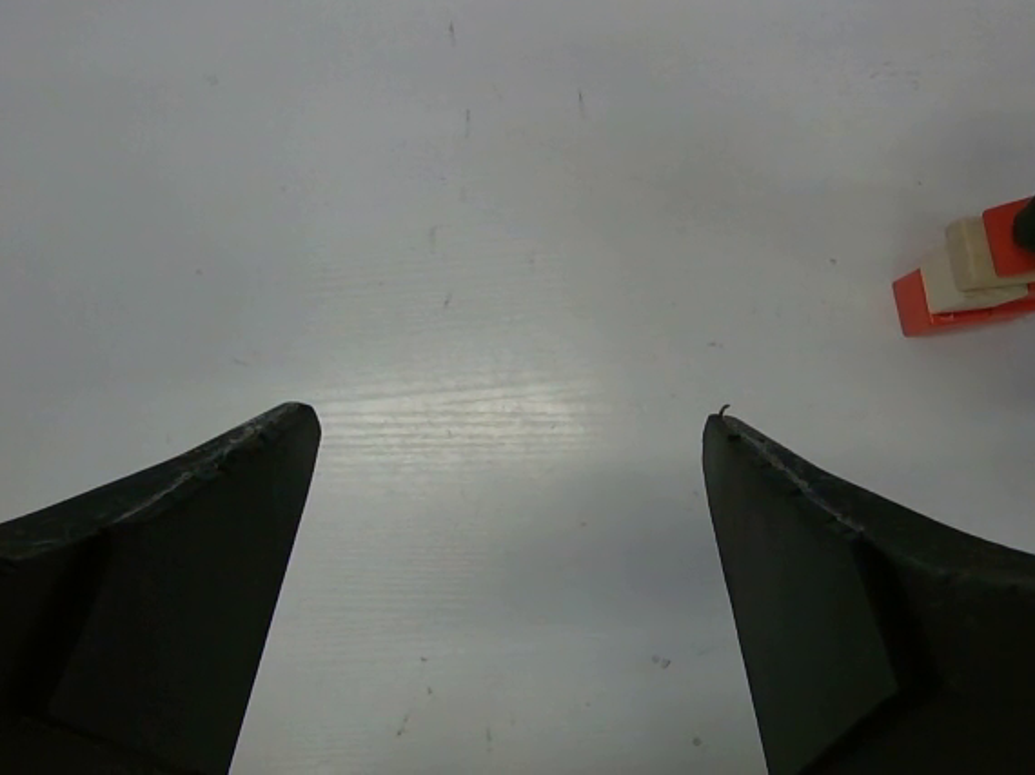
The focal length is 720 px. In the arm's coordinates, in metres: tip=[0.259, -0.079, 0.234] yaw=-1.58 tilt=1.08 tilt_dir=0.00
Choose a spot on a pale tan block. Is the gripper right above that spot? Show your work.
Pale tan block: at (966, 247)
Where the gripper would land: (535, 465)
Gap right in the image ≈ 0.185 m
Gap up in the image ≈ 0.089 m
Image right, in the arm's axes = (cos(yaw), sin(yaw)) = (cos(-1.58), sin(-1.58)) = (-0.009, -1.000)
Image up, in the arm's axes = (-sin(yaw), cos(yaw)) = (1.000, -0.009)
Move = gap right × image right + gap up × image up = 0.185 × (-0.009, -1.000) + 0.089 × (1.000, -0.009) = (0.087, -0.186) m
Goal = tip + move = (0.259, -0.079) + (0.087, -0.186) = (0.346, -0.265) m
Length of the move = √(0.087² + (-0.186)²) = 0.205 m
Lined up (within 0.02 m)? 0.205 ≥ 0.02, so no
